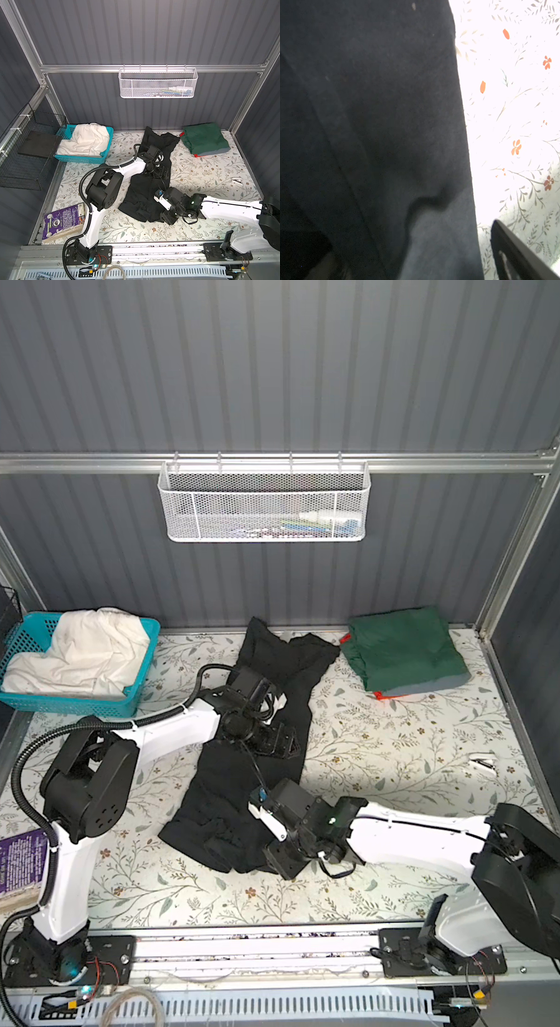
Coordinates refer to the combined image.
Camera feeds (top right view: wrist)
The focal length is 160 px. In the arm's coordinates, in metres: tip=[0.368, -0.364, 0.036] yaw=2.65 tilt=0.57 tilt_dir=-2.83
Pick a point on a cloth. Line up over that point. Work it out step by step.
Cloth: pixel (357, 121)
Going straight down, the gripper lands at: (410, 213)
Gap right in the image ≈ -0.033 m
Gap up in the image ≈ 0.062 m
Image right, in the arm's axes = (cos(yaw), sin(yaw)) = (cos(2.65), sin(2.65)) = (-0.882, 0.472)
Image up, in the arm's axes = (-sin(yaw), cos(yaw)) = (-0.472, -0.882)
Move = gap right × image right + gap up × image up = -0.033 × (-0.882, 0.472) + 0.062 × (-0.472, -0.882) = (0.000, -0.070) m
New position = tip + move = (0.368, -0.364) + (0.000, -0.070) = (0.368, -0.434) m
Distance to move = √(0.000² + (-0.070)²) = 0.070 m
Already lined up (within 0.02 m)? 0.070 ≥ 0.02, so no
